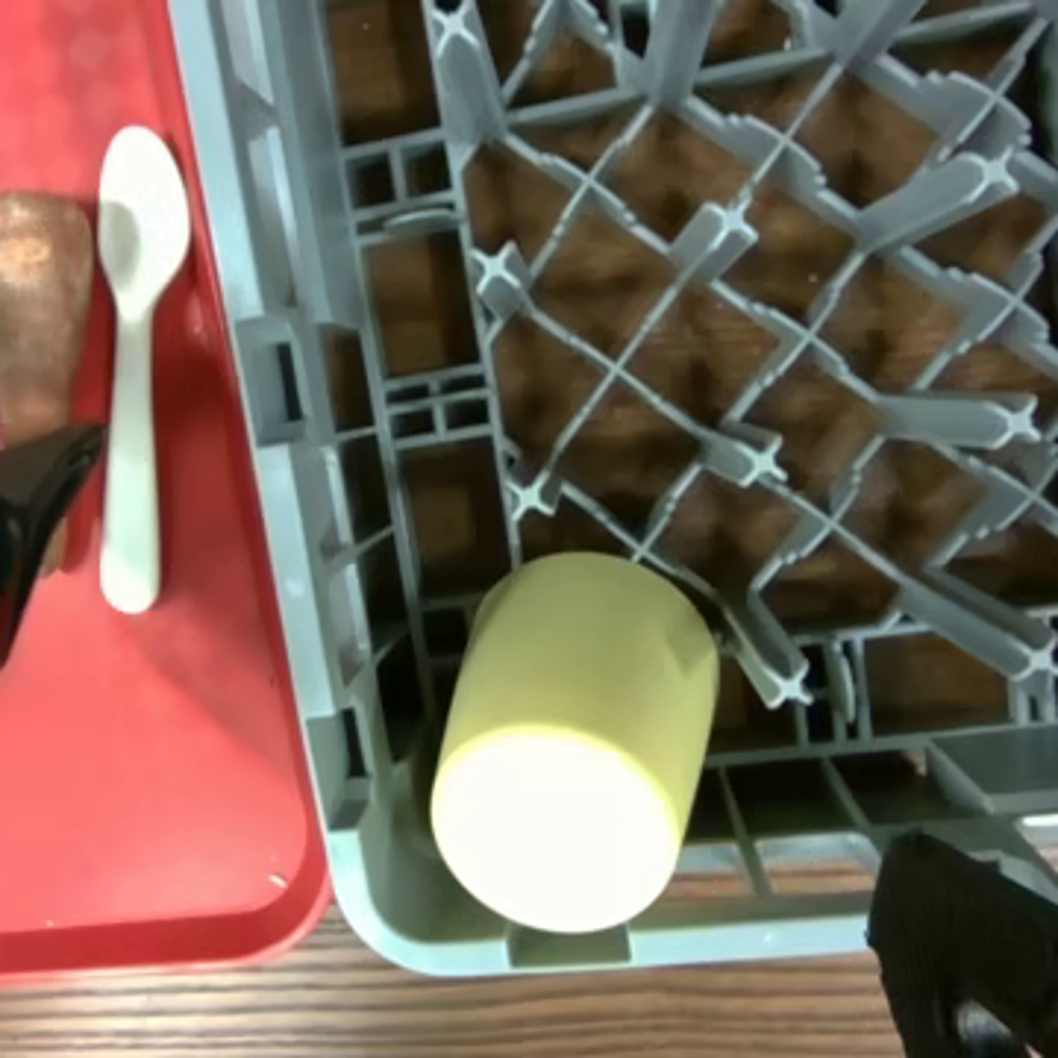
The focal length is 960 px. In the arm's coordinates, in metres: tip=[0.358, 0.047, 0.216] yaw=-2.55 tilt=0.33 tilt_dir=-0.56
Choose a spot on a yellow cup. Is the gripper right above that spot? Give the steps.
Yellow cup: at (577, 747)
Where the gripper would land: (509, 569)
Error right in the picture ~ 0.019 m
Error up in the picture ~ -0.027 m
Picture right, in the arm's axes = (cos(yaw), sin(yaw)) = (cos(-2.55), sin(-2.55)) = (-0.830, -0.558)
Picture up, in the arm's axes = (-sin(yaw), cos(yaw)) = (0.558, -0.830)
Move = error right * picture right + error up * picture up = 0.019 * (-0.830, -0.558) + (-0.027) * (0.558, -0.830) = (-0.031, 0.012) m
Goal = tip + move = (0.358, 0.047) + (-0.031, 0.012) = (0.327, 0.059) m
Length of the move = sqrt((-0.031)**2 + 0.012**2) = 0.033 m
Lined up (within 0.02 m)? 0.033 >= 0.02, so no
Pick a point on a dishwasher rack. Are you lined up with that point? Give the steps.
Dishwasher rack: at (815, 295)
Where the gripper would land: (509, 569)
Error right in the picture ~ 0.086 m
Error up in the picture ~ 0.078 m
Picture right, in the arm's axes = (cos(yaw), sin(yaw)) = (cos(-2.55), sin(-2.55)) = (-0.830, -0.558)
Picture up, in the arm's axes = (-sin(yaw), cos(yaw)) = (0.558, -0.830)
Move = error right * picture right + error up * picture up = 0.086 * (-0.830, -0.558) + 0.078 * (0.558, -0.830) = (-0.028, -0.113) m
Goal = tip + move = (0.358, 0.047) + (-0.028, -0.113) = (0.330, -0.066) m
Length of the move = sqrt((-0.028)**2 + (-0.113)**2) = 0.116 m
Lined up (within 0.02 m)? 0.116 >= 0.02, so no
